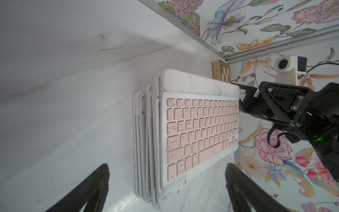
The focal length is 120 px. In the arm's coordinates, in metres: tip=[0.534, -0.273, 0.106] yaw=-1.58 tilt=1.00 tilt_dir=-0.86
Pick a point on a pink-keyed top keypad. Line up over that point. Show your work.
Pink-keyed top keypad: pixel (199, 132)
Spot straight below the gripper: (116, 151)
Offset right in the image ≈ 0.104 m
Offset up in the image ≈ 0.018 m
Image right, in the arm's axes = (cos(yaw), sin(yaw)) = (cos(-1.58), sin(-1.58)) = (-0.009, -1.000)
Image up, in the arm's axes = (-sin(yaw), cos(yaw)) = (1.000, -0.009)
Move = offset right * image right + offset up * image up = 0.104 * (-0.009, -1.000) + 0.018 * (1.000, -0.009) = (0.017, -0.104) m
Target = tip + move = (0.534, -0.273) + (0.017, -0.104) = (0.551, -0.377) m
Distance to move = sqrt(0.017^2 + (-0.104)^2) = 0.105 m
Lined up to begin with (within 0.02 m)? 0.105 >= 0.02, so no
